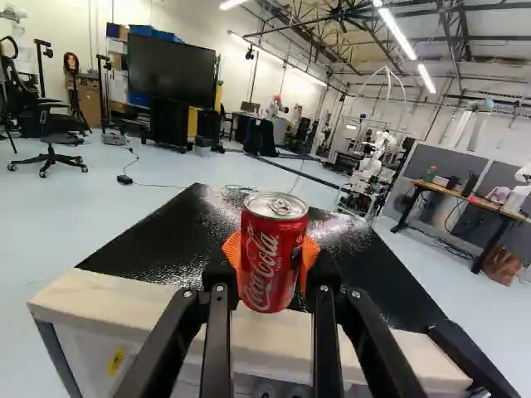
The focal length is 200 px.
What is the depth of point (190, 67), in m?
3.244
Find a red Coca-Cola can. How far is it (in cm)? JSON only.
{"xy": [268, 275], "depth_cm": 18.2}
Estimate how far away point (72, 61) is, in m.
3.173
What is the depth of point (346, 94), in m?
7.102
